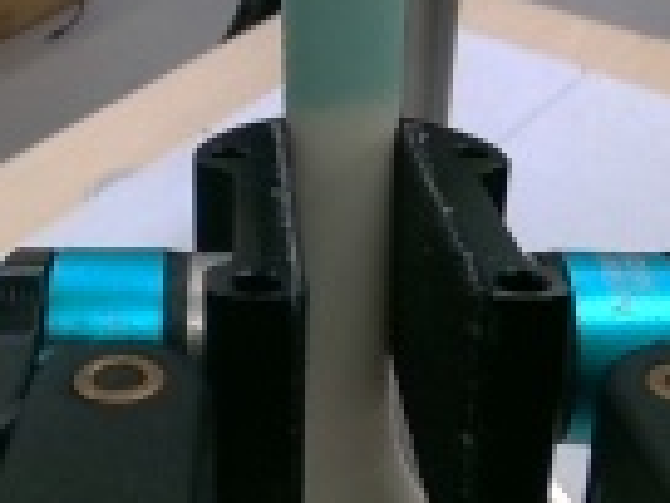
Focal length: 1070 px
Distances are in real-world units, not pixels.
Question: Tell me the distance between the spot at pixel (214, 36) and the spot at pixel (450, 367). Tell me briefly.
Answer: Estimated: 81.8 inches.

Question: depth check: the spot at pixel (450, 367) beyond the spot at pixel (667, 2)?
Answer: no

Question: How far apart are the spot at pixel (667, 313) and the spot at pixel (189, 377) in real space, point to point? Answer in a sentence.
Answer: The distance is about 1.4 inches.

